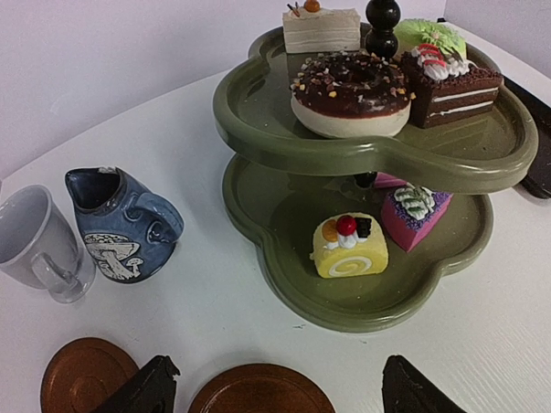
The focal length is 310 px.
how far left-right is the yellow roll relative to the hand
Report lengths in metres. Roughly 0.050 m right for the yellow roll.
How far forward is the chocolate doughnut, measured from the fingertips along where the gripper points, in metres? 0.094 m ahead.
the move, not forward, that aims the claw at the brown saucer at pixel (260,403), in metres? Move 0.014 m left and 0.117 m down.
to point at the chocolate doughnut how must the gripper move in left right and up down
Report lengths in metres. The offset is 0.035 m right and 0.082 m up.
In which lateral direction, left or right, does the pale cup sit relative to the gripper? Left.
